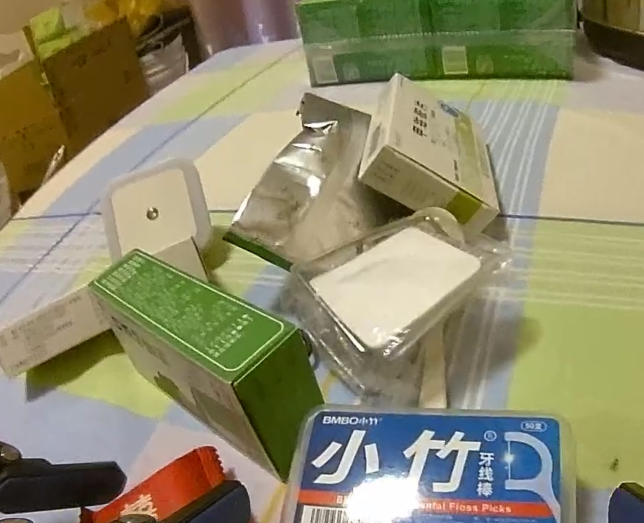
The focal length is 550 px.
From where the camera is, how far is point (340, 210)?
0.900ft

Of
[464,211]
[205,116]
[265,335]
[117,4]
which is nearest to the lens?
[265,335]

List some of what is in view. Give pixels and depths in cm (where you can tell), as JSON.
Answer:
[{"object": "small white-and-green carton", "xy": [431, 153], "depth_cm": 28.4}, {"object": "wrapped green pack", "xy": [438, 27], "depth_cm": 47.4}, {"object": "clear floss-pick case", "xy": [431, 494]}]

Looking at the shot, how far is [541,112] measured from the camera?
0.410 meters

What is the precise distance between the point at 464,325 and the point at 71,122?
1.169 m

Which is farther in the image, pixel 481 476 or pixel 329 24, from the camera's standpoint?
pixel 329 24

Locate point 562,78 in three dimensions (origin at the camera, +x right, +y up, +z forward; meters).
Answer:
(0.212, 0.178, 0.464)

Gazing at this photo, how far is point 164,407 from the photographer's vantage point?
0.788ft

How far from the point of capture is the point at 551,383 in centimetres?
20.0

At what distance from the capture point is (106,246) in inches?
15.30

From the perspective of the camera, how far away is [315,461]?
0.154 meters

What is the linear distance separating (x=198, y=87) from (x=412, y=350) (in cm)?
56.6

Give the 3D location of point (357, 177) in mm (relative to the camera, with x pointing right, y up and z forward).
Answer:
(18, 44, 287)

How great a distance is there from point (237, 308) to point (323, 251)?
0.078 meters

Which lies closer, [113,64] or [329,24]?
[329,24]

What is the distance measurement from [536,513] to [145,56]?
156.0 centimetres

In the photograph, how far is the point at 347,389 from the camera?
0.223 m

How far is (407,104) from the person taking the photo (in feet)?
1.057
